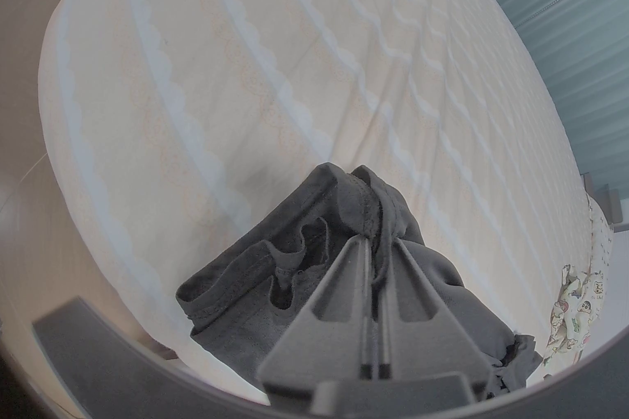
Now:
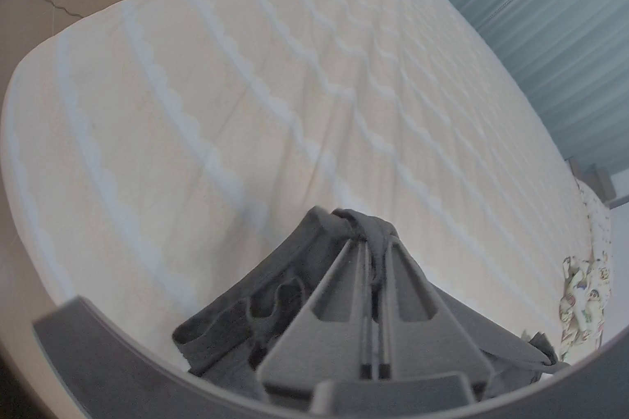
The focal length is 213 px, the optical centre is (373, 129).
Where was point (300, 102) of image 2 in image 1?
[363, 57]
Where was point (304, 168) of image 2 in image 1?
[364, 114]
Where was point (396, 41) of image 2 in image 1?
[444, 22]
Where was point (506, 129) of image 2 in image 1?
[532, 127]
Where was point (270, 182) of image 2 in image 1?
[335, 120]
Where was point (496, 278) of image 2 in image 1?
[507, 259]
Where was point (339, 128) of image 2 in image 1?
[395, 86]
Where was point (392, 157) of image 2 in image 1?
[436, 123]
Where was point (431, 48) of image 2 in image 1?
[473, 36]
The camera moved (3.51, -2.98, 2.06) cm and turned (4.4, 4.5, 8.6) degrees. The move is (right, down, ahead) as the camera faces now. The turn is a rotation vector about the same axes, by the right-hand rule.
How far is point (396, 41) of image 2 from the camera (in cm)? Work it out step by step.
In image 1: (444, 22)
Lens distortion: too large to triangulate
Depth ≈ 38.2 cm
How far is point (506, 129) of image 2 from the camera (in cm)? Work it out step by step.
In image 1: (532, 127)
Lens distortion: too large to triangulate
Depth ≈ 53.6 cm
